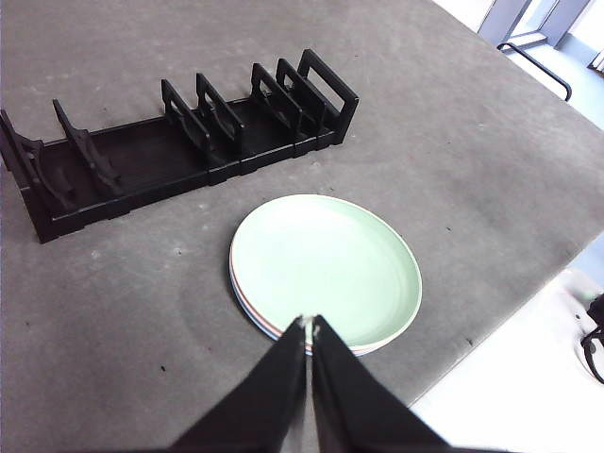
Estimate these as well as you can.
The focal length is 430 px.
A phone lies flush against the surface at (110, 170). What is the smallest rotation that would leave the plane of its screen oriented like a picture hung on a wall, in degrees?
~50 deg

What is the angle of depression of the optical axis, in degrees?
~50 deg

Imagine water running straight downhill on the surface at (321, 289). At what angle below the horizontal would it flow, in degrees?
~1 deg

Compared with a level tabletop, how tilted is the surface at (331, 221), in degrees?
~22 deg

